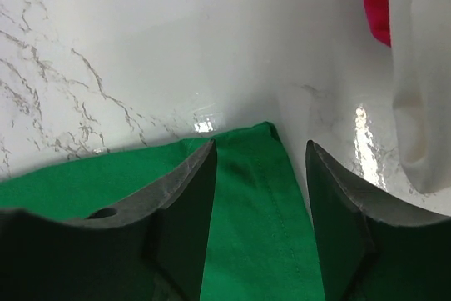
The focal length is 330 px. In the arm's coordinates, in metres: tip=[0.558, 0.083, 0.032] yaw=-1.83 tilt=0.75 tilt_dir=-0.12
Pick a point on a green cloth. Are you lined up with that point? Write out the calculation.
Green cloth: pixel (261, 261)
Spot straight below the gripper: (263, 145)
Offset right in the picture ≈ -0.002 m
Offset up in the picture ≈ -0.064 m
Picture right, in the arm's axes = (cos(yaw), sin(yaw)) = (cos(-1.83), sin(-1.83)) = (-0.256, -0.967)
Picture up, in the arm's axes = (-sin(yaw), cos(yaw)) = (0.967, -0.256)
Move = offset right × picture right + offset up × picture up = -0.002 × (-0.256, -0.967) + (-0.064) × (0.967, -0.256) = (-0.061, 0.018) m
New position = tip + move = (0.558, 0.083) + (-0.061, 0.018) = (0.497, 0.101) m
Length of the move = √((-0.061)² + 0.018²) = 0.064 m
Lined up (within 0.02 m)? 0.064 ≥ 0.02, so no
